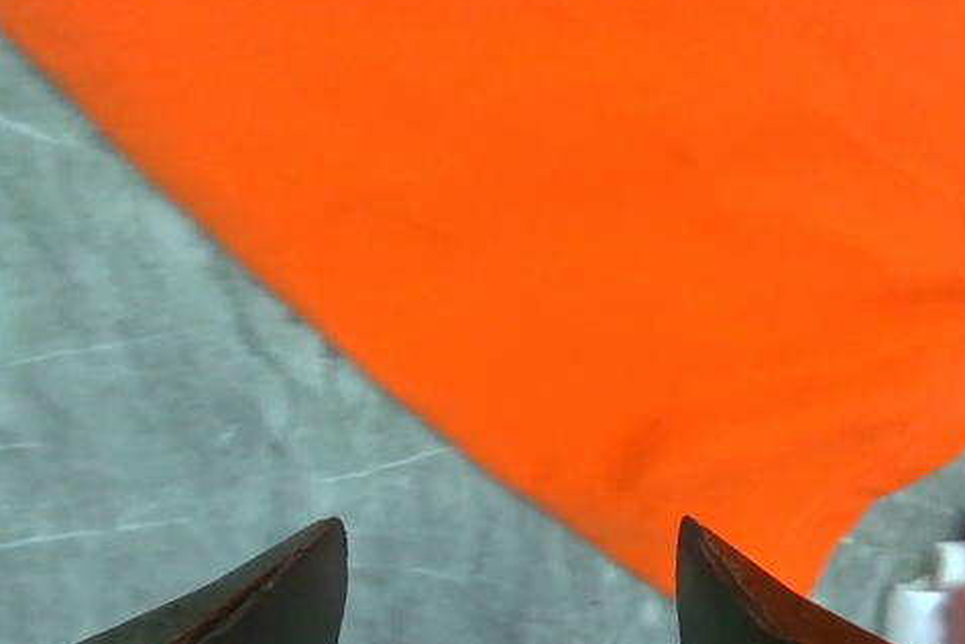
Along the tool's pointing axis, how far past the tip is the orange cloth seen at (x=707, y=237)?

Estimated 90 millimeters.

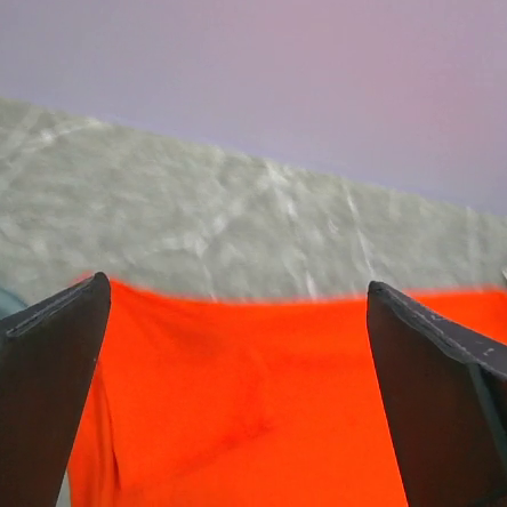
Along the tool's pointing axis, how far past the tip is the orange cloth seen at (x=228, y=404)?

Estimated 70 millimeters.

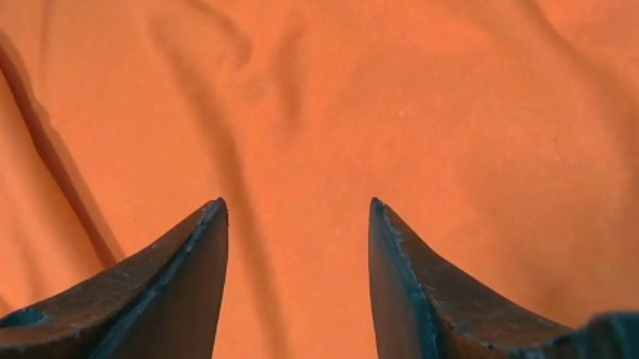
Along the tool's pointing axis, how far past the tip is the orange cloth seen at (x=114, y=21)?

Estimated 149 millimeters.

